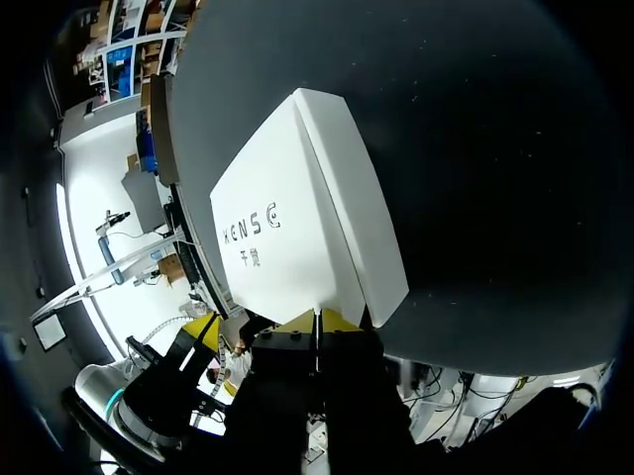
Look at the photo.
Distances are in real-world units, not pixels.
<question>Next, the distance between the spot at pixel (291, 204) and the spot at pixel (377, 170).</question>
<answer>The distance is about 2.2 inches.</answer>
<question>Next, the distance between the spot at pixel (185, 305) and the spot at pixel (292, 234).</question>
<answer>The distance is about 132.2 inches.</answer>
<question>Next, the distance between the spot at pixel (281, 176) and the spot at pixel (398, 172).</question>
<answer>The distance is about 2.6 inches.</answer>
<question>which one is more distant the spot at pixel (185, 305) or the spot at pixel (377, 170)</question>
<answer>My answer is the spot at pixel (185, 305).</answer>
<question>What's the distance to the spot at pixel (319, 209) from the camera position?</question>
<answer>Looks like 3.7 inches.</answer>
